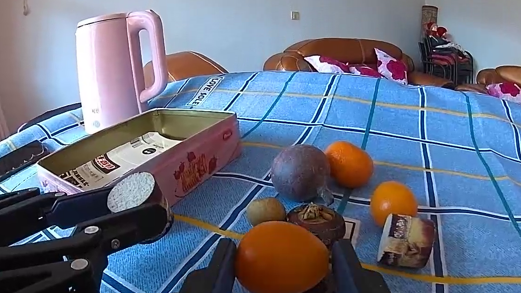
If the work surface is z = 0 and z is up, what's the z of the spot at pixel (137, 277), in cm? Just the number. 0.0
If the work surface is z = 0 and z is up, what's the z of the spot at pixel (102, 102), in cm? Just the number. 5.4
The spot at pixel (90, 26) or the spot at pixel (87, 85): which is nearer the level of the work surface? spot at pixel (87, 85)
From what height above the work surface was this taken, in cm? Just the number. 13.2
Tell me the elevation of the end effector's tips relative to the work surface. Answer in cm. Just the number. 3.9
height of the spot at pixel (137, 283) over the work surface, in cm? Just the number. 0.0
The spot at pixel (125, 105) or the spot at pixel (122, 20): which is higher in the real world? spot at pixel (122, 20)
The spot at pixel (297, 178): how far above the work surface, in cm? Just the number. 2.5
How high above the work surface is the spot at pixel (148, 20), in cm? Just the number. 18.0
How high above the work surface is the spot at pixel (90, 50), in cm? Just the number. 15.2
